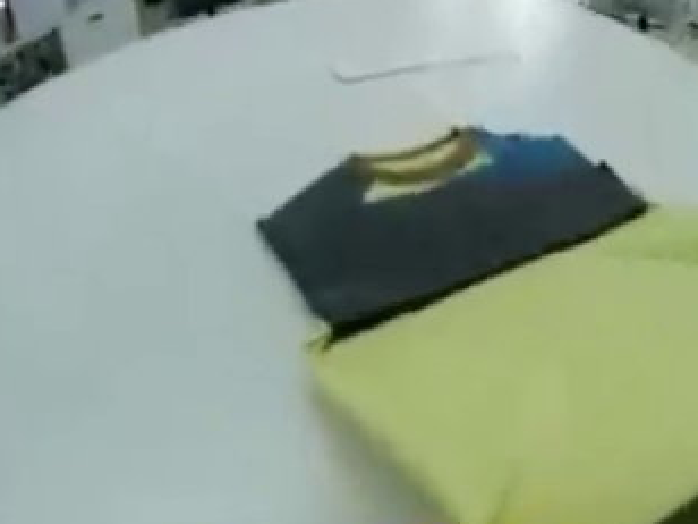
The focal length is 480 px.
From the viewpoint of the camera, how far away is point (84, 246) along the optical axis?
44.3 centimetres

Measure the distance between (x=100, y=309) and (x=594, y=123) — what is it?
0.574m

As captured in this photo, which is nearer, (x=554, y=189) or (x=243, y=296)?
(x=243, y=296)

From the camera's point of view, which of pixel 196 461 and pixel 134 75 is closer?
pixel 196 461

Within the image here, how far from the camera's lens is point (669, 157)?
47.0 cm

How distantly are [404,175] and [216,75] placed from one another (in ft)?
1.465

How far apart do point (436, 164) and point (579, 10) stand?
0.892m

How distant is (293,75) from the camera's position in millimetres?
677

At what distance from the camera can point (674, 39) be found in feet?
11.074

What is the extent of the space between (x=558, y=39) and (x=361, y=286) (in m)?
0.724

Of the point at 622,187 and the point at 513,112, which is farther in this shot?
the point at 513,112

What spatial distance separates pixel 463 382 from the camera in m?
0.243

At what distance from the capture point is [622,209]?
38.1 centimetres

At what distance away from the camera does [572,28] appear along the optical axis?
849 mm

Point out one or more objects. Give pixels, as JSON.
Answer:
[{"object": "round white table", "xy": [44, 386]}]

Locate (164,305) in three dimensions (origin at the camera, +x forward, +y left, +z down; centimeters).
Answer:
(36.7, 15.0, 2.9)

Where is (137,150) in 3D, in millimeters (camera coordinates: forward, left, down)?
(570, 279, -147)

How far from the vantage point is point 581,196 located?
1.319 feet
